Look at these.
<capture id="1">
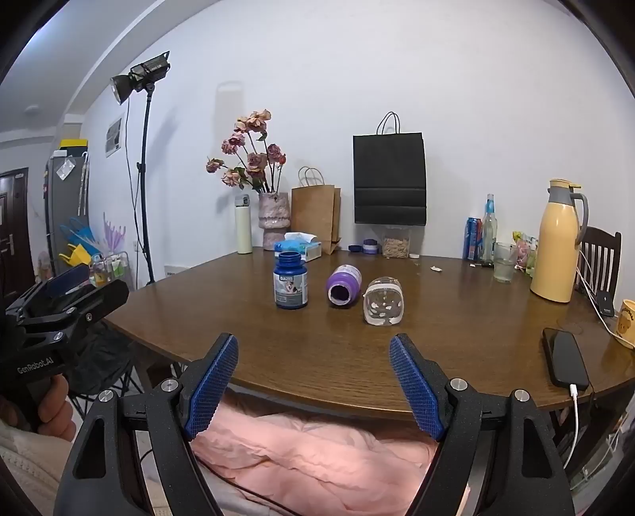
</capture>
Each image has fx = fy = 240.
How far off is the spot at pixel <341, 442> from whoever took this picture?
It's roughly 8.9 in from the lens.
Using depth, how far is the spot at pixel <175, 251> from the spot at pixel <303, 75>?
Straight line: 48.8 in.
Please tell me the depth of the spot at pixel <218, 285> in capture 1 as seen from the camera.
22.7 in from the camera.
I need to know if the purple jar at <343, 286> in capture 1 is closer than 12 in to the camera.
No
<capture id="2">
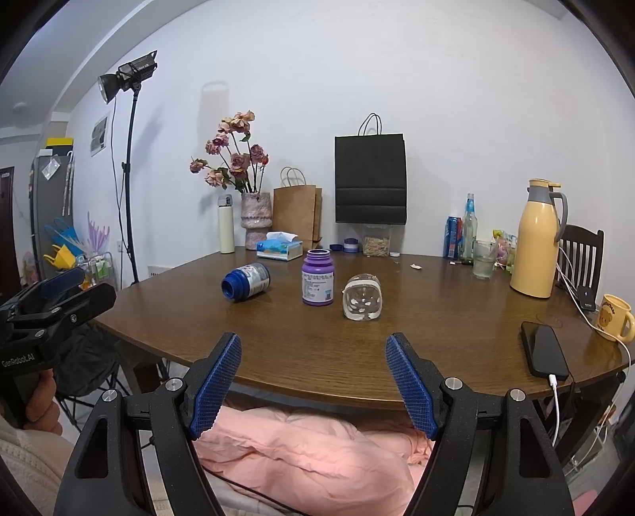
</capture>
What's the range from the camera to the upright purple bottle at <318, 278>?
Looks like 17.5 in.
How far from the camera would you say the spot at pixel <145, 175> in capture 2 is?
Depth: 47.2 in.
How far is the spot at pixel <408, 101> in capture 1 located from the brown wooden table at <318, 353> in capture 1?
Just about 38.2 in.
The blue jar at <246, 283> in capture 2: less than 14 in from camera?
No
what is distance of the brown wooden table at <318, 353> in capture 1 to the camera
Close to 12.2 in.
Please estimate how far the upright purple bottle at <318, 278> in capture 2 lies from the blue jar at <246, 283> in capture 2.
Best guess: 5.6 in.
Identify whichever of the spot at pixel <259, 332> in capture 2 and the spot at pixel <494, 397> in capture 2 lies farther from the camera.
The spot at pixel <259, 332> in capture 2, I'd say.
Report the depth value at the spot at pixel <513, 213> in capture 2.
That's 29.8 in.
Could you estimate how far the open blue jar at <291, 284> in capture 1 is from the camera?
Roughly 17.0 in from the viewpoint.
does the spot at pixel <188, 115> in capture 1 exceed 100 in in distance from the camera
No
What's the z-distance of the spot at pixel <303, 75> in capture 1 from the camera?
Around 33.2 in.
